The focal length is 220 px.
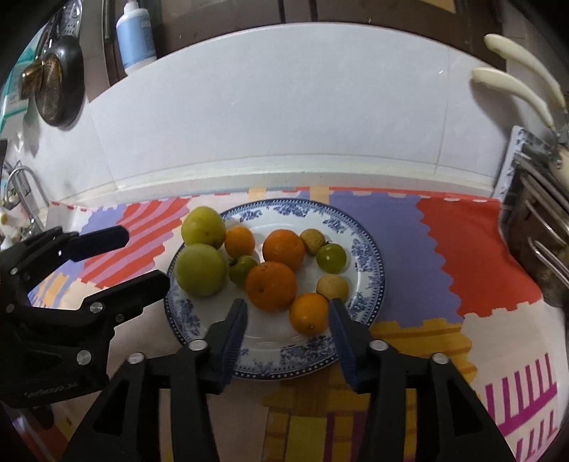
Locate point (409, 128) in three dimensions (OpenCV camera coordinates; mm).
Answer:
(158, -152, 225)

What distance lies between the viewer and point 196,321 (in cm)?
16.9

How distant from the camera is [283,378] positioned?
129 mm

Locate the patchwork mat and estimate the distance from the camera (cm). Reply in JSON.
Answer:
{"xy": [462, 249], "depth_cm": 20.7}

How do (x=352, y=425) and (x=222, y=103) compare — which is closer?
(x=352, y=425)

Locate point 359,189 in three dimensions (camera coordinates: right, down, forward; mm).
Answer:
(97, -75, 281)

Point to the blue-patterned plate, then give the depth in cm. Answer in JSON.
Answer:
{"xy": [370, 274], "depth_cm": 18.8}

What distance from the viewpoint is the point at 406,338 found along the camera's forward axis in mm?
150

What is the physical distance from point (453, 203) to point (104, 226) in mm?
608

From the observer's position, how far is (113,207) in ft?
1.171

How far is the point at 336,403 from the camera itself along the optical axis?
122mm

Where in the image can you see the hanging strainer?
(53, 92)

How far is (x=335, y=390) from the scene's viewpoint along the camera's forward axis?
0.424ft

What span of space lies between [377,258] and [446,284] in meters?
0.084

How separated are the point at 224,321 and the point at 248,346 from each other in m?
0.073

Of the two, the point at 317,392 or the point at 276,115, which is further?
the point at 276,115

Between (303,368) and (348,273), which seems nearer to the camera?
(303,368)

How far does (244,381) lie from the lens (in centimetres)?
13.9

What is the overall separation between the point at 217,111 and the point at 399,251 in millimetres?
285

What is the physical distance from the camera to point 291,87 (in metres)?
0.215
